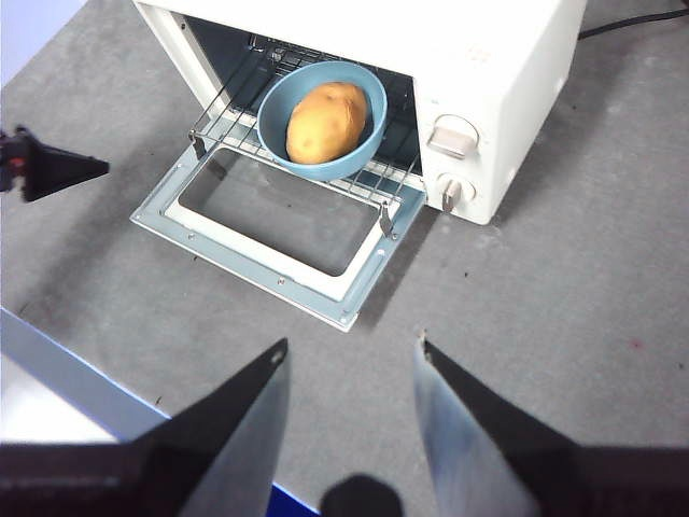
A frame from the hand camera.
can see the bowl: YES
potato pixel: <325, 121>
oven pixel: <474, 44>
